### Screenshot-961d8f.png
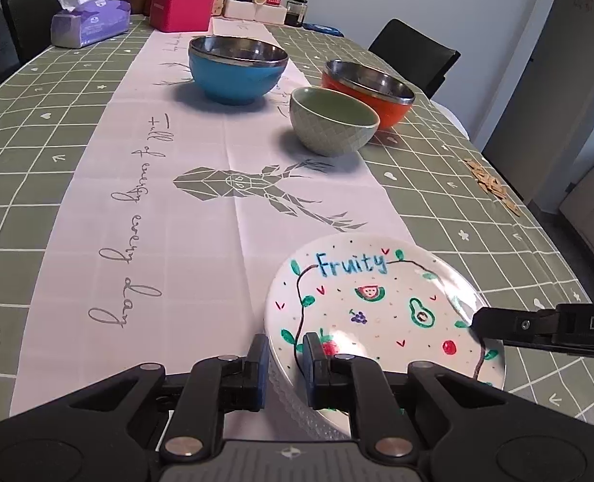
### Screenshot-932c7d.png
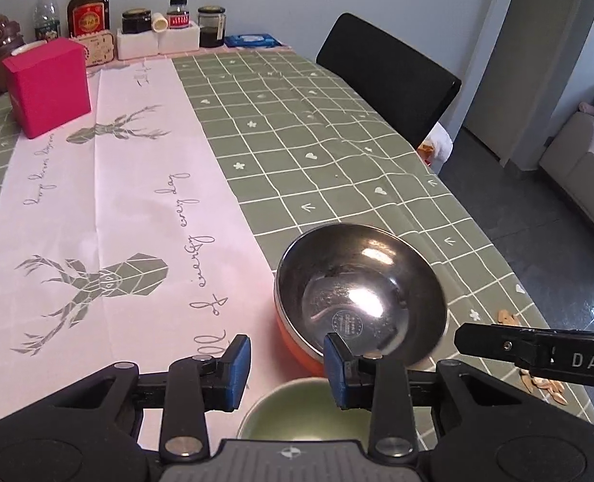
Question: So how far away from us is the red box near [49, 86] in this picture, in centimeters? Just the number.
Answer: 39.7

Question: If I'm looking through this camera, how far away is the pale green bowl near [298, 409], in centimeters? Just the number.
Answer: 21.2

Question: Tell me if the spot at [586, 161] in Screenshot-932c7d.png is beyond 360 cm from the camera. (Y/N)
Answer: N.

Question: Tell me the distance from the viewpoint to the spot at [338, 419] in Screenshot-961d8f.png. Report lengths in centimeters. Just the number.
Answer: 14.1

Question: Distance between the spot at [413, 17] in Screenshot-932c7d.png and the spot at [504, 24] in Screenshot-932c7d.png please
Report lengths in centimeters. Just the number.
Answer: 161.5

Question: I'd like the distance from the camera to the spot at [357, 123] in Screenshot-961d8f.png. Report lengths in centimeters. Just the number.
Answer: 39.8

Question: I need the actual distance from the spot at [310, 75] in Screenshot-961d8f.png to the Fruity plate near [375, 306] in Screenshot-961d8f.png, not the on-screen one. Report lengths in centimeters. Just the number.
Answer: 51.9

